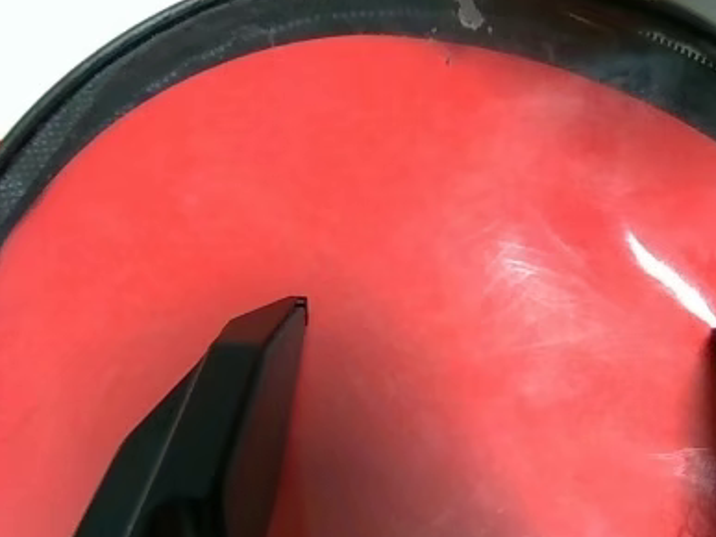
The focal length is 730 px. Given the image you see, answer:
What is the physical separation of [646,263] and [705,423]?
0.03m

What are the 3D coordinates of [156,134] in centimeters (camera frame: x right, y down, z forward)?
(-4.0, -2.7, 15.3)

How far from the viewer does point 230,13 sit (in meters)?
0.16

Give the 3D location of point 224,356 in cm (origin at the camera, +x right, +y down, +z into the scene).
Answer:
(-1.8, 1.2, 10.4)

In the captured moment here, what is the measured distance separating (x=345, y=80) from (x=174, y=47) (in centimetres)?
3.7

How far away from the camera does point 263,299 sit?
0.14 meters

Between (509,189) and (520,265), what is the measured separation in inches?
0.63

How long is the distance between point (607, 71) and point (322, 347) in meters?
0.08

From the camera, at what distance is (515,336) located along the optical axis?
0.424 ft

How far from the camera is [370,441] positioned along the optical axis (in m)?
0.13

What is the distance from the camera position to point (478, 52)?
15.3cm

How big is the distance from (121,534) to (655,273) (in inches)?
3.91

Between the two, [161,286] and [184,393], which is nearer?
[184,393]

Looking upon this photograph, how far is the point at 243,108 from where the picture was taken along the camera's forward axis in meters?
0.15

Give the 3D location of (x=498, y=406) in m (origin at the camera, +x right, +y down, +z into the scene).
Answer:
(0.025, 0.024, 0.125)

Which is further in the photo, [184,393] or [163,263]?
[163,263]

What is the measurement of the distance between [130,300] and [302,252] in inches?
1.28

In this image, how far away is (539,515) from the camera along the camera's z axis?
11.8cm

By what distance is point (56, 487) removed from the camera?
130 millimetres

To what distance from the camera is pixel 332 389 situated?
0.13 m

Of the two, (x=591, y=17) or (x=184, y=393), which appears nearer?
(x=184, y=393)
